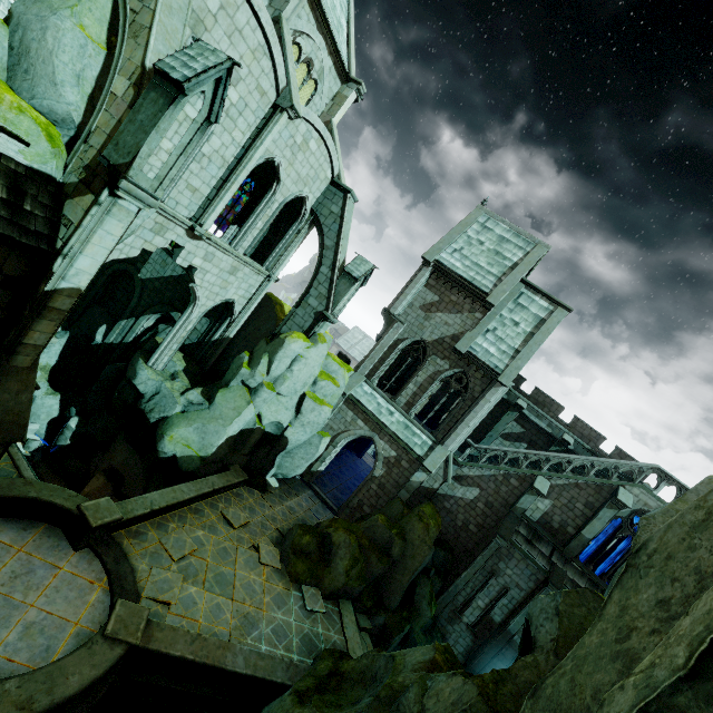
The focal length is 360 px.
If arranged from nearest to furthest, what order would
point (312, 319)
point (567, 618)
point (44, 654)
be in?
point (567, 618)
point (44, 654)
point (312, 319)

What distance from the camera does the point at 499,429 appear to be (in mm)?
23281

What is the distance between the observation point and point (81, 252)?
802 centimetres

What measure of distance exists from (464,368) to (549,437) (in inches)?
286

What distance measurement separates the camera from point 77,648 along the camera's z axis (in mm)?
7965

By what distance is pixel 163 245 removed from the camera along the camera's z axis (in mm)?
14391

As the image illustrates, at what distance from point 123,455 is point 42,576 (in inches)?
414

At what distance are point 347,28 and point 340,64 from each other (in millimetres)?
3383

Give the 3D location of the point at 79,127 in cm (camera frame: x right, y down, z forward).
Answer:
(-676, -559, 870)

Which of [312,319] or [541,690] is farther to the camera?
[312,319]

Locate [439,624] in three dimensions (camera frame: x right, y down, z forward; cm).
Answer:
(464, 1498, 1994)

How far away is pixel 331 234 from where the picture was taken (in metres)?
19.2

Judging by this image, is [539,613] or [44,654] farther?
[44,654]

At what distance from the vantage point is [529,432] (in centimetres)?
2295

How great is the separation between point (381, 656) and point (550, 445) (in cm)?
1726

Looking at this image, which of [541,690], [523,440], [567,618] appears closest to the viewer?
[541,690]

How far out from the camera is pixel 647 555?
4836 millimetres

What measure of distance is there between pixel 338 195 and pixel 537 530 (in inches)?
842

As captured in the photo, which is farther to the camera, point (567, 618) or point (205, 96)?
point (205, 96)

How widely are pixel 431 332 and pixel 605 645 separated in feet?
61.7

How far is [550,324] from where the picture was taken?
21.8m

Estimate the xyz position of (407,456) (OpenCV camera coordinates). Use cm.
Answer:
(302, 595, 2127)

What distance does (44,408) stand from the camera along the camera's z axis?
861 inches
